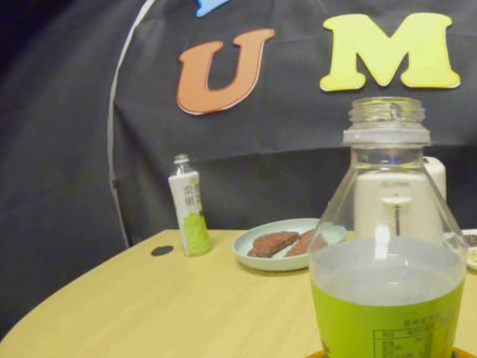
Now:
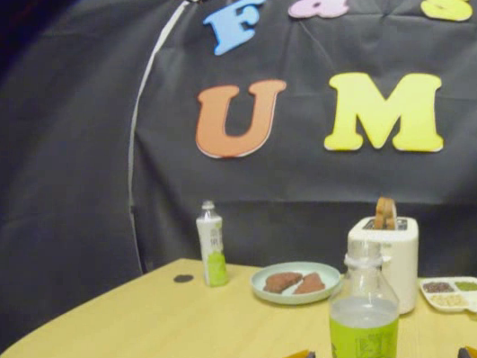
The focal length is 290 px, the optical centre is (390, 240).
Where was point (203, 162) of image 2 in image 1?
[184, 121]
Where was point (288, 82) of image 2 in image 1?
[277, 29]
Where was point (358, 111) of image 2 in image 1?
[359, 49]
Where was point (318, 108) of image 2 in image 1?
[312, 50]
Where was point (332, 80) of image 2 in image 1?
[327, 22]
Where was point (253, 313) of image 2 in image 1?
[238, 284]
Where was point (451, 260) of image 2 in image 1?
out of view
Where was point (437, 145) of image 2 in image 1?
[453, 81]
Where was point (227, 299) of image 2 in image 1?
[209, 270]
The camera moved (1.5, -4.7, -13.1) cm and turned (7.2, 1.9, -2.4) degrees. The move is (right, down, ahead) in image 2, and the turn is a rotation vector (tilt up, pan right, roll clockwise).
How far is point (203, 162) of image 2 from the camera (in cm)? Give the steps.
In image 1: (184, 121)
Lens distortion: too large to triangulate
Estimated depth ~ 74.3 cm
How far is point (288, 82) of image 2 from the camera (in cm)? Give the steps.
In image 1: (277, 29)
Lens distortion: too large to triangulate
Estimated depth ~ 72.9 cm
